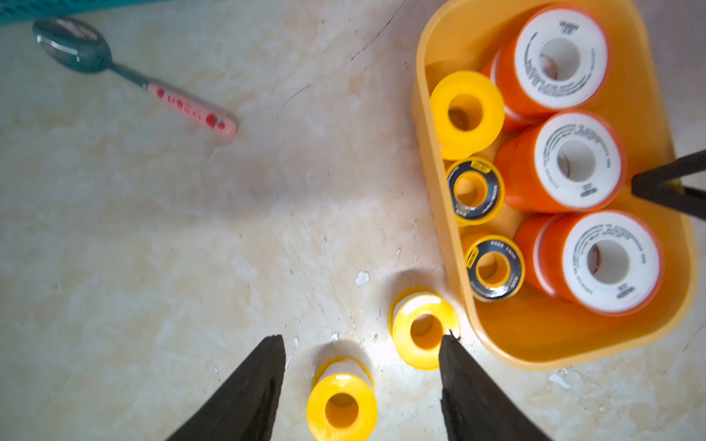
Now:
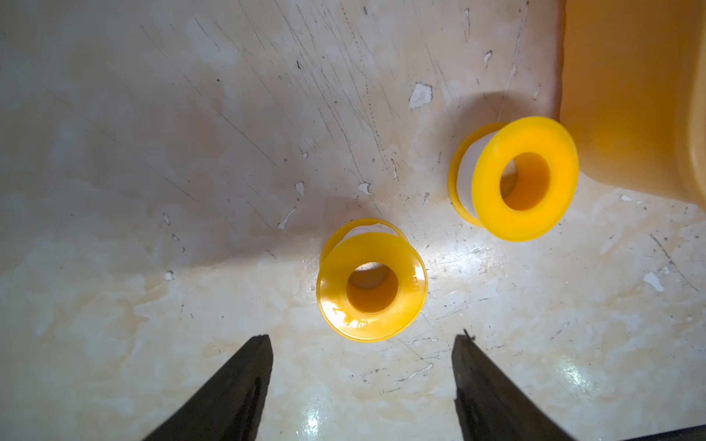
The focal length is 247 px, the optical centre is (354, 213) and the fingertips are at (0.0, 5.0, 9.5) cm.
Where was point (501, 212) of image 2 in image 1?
[414, 353]
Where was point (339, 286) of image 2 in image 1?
[320, 412]
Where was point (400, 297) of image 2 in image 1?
[361, 417]
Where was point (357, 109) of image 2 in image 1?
[326, 291]
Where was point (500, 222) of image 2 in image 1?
[414, 358]
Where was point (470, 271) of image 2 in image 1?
[415, 386]
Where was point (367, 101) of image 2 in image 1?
[332, 285]
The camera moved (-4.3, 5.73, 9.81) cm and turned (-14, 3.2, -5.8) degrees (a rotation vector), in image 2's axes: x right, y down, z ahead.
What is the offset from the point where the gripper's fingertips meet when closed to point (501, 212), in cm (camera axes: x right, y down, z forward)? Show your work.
Match in image 1: (414, 353)
Lens distortion: small
With the camera's turn undone = (414, 353) rotated by (14, -3.2, 5.8) degrees = (384, 285)
Parallax in x = 384 - 501 = -117 px
Pixels from centre = 384 - 354 = 30 px
Depth = (focal length * move right - pixels from centre * move ahead) / parallax = (247 * (-4.3) - 30 * 9.81) / (-117) = (-1062.1 - 294.3) / (-117) = -1356.4 / (-117) = 11.6 cm
Right of the camera = (x - centre x) * depth / focal length = (501 - 354) * 11.6 / 247 = 6.9 cm
Down from the camera = (y - centre y) * depth / focal length = (212 - 213) * 11.6 / 247 = 0.0 cm
From the fingertips = (right, down, depth) - fingertips = (6.9, 0.0, 11.6) - (0.0, 5.0, 9.5) = (6.9, -5.0, 2.1) cm
Between the fingers? no
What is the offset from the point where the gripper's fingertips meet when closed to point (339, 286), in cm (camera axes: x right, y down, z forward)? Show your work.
Match in image 1: (320, 412)
Lens distortion: small
With the camera's turn undone = (320, 412) rotated by (14, -3.2, 5.8) degrees = (297, 325)
Parallax in x = 297 - 339 = -42 px
Pixels from centre = 297 - 354 = -57 px
Depth = (focal length * move right - pixels from centre * move ahead) / parallax = (247 * (-4.3) - (-57) * 9.81) / (-42) = (-1062.1 - (-559.17)) / (-42) = -502.93 / (-42) = 12.0 cm
Right of the camera ~ -0.7 cm
Down from the camera ~ 3.3 cm
From the fingertips = (right, down, depth) - fingertips = (-0.7, 3.3, 12.0) - (0.0, 5.0, 9.5) = (-0.7, -1.7, 2.5) cm
Between the fingers? no
